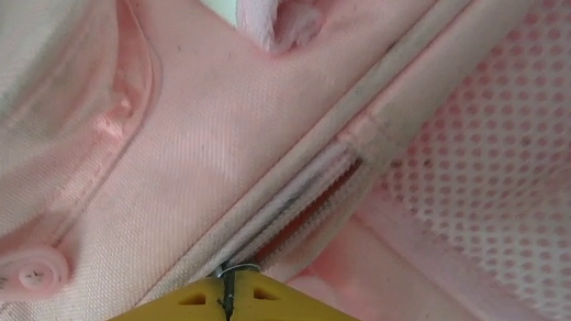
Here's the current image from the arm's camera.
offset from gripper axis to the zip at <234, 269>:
Right by 0.0 inches / up by 0.2 inches.
